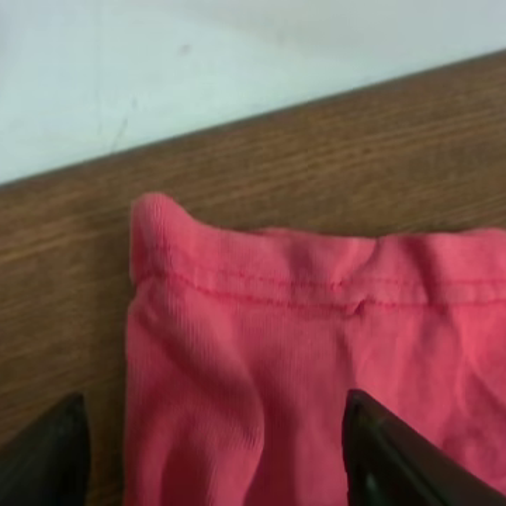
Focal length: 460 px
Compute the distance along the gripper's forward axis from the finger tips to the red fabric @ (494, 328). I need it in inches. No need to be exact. 1 in
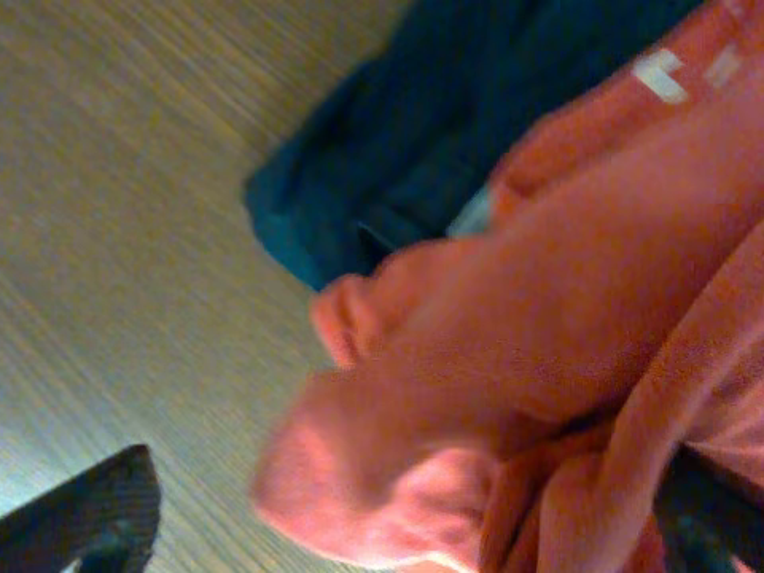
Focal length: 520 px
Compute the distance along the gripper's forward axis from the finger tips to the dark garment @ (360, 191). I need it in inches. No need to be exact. 5 in
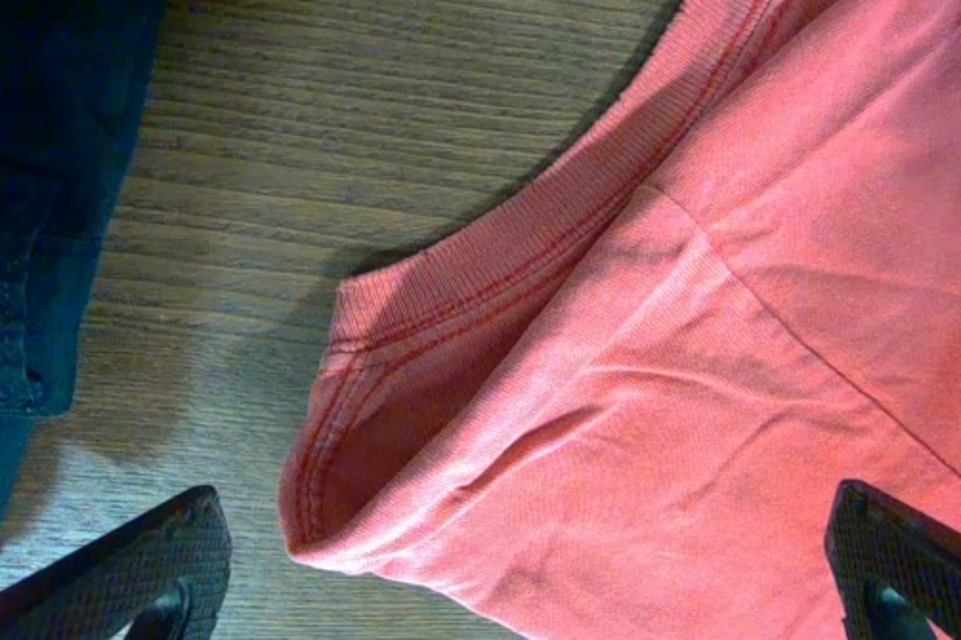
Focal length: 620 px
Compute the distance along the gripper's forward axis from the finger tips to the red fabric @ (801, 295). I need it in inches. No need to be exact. 3 in
